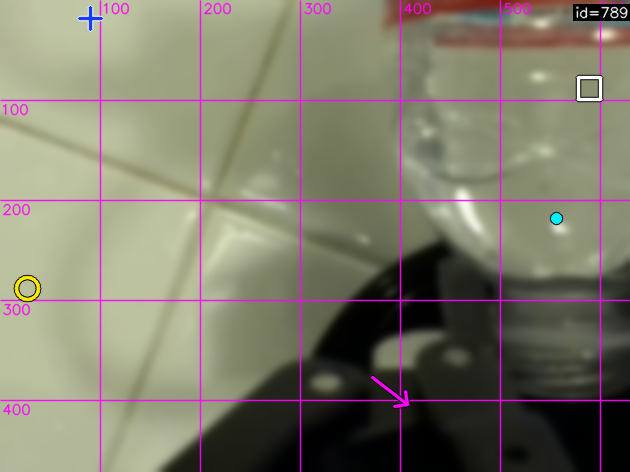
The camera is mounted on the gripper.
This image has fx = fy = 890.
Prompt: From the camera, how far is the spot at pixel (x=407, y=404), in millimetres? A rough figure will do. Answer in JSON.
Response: {"value_mm": 124}

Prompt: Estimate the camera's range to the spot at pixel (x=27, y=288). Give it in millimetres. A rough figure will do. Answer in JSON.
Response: {"value_mm": 271}

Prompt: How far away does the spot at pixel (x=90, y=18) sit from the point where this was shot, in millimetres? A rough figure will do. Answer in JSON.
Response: {"value_mm": 266}

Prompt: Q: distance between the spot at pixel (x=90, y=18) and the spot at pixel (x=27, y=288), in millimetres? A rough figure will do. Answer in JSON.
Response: {"value_mm": 81}

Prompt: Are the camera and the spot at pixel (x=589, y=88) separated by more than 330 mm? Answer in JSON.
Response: {"value": false}

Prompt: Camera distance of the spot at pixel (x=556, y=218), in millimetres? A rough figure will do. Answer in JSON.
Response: {"value_mm": 142}

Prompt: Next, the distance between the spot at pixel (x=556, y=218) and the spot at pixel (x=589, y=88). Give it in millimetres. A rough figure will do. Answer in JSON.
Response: {"value_mm": 22}

